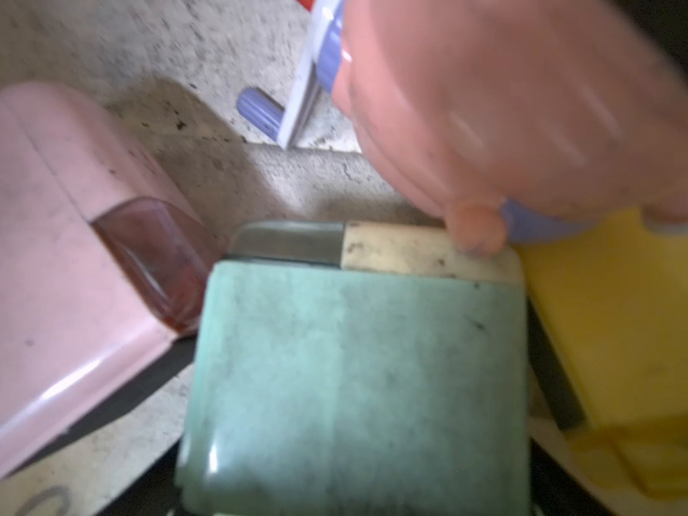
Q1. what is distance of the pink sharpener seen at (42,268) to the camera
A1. 7.5 cm.

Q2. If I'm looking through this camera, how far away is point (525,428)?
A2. 6.0 cm.

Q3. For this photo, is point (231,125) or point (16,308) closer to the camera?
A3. Point (16,308).

